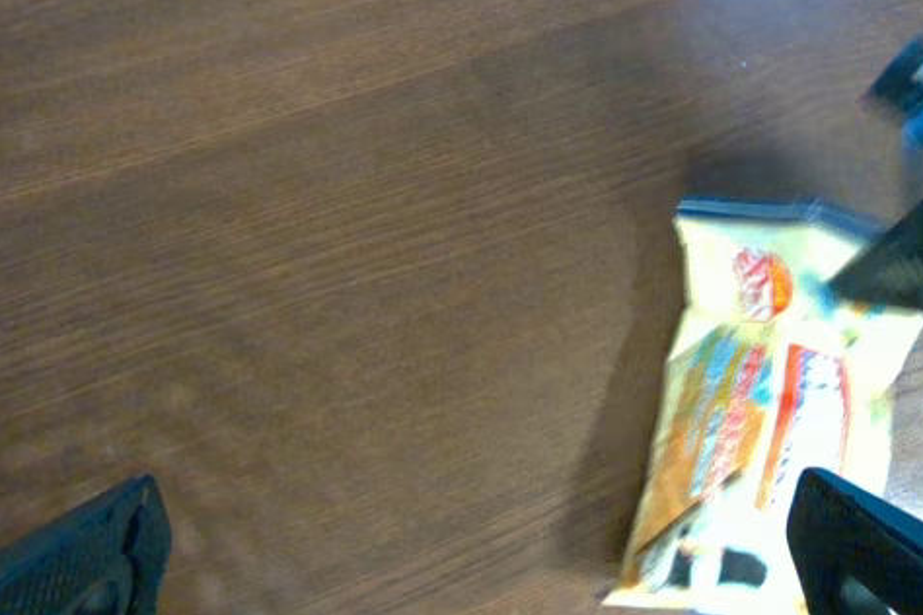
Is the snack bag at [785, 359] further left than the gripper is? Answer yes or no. no
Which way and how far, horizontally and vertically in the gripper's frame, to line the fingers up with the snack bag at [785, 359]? 15.7 cm right; 10.7 cm down
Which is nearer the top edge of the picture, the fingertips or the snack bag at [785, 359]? the snack bag at [785, 359]
